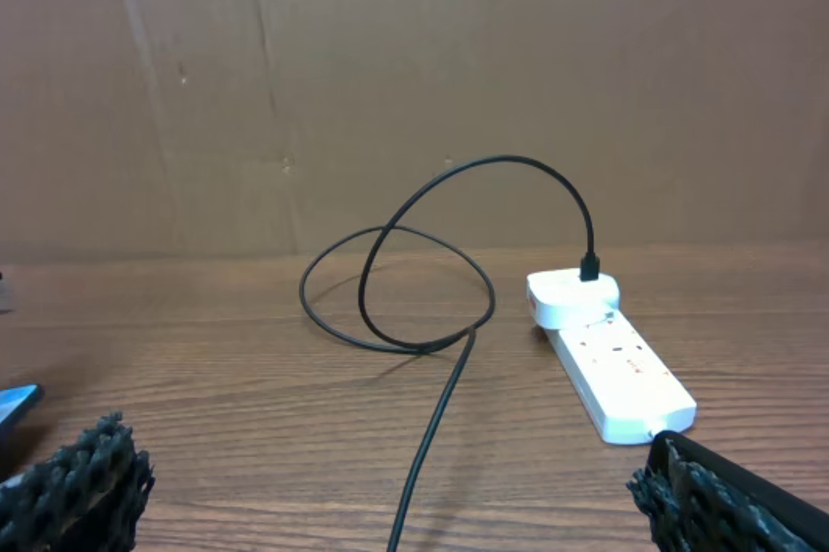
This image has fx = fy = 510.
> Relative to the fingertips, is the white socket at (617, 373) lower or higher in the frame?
higher
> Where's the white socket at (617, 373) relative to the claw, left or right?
right
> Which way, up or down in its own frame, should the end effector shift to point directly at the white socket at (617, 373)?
down
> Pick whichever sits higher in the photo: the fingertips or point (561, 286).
point (561, 286)
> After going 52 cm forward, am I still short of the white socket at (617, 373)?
no
